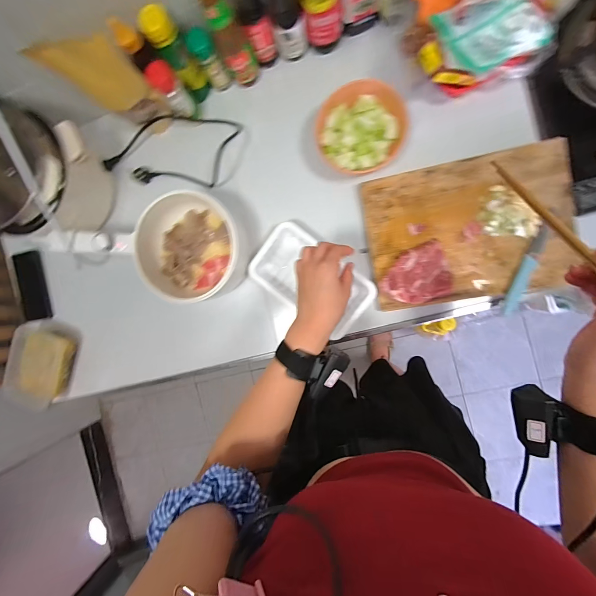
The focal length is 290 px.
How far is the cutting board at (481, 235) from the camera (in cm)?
50.6
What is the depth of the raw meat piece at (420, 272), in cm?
50.5
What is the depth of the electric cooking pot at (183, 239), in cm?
55.7
